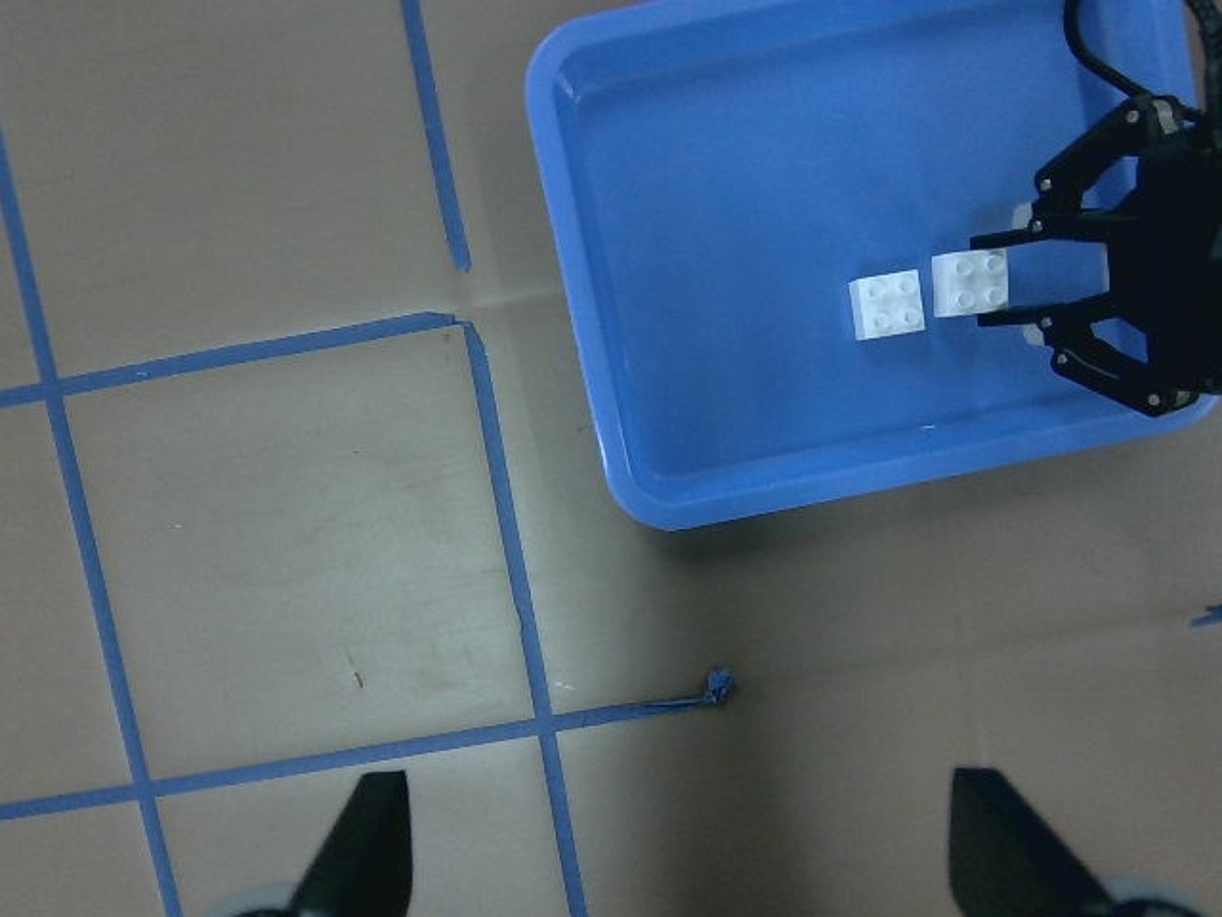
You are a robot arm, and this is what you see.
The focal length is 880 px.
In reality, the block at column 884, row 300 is 37 mm wide.
